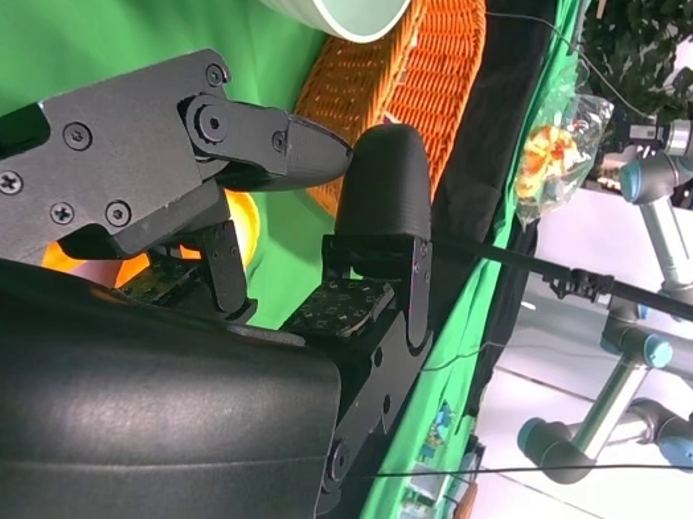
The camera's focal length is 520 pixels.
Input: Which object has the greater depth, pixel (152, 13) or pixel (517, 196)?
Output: That's pixel (517, 196).
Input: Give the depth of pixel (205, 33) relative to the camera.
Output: The camera is 0.300 meters from pixel (205, 33).
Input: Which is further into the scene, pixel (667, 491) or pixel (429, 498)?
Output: Pixel (667, 491) is the farther one.
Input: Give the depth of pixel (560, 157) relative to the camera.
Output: About 0.961 meters from the camera.
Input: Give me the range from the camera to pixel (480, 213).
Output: The camera is 0.904 meters from pixel (480, 213).
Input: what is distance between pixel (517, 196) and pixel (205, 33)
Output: Approximately 0.826 meters.
